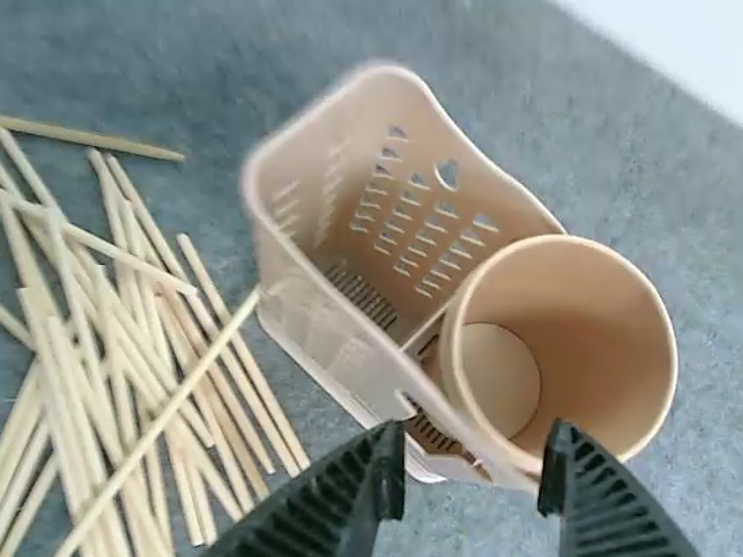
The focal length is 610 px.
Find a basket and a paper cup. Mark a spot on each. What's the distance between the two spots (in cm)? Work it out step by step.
Basket: at (377, 206), depth ≈ 28.4 cm
Paper cup: at (557, 330), depth ≈ 25.6 cm
Offset in the image plane ≈ 9.8 cm
Depth offset = 28.4 − 25.6 = 2.8 cm
Distance = √(offset in the image plane² + depth offset²) = √(9.8² + 2.8²) = 10.2 cm
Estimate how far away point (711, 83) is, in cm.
44.1
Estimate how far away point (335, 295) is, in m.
0.185
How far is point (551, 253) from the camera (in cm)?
20.2
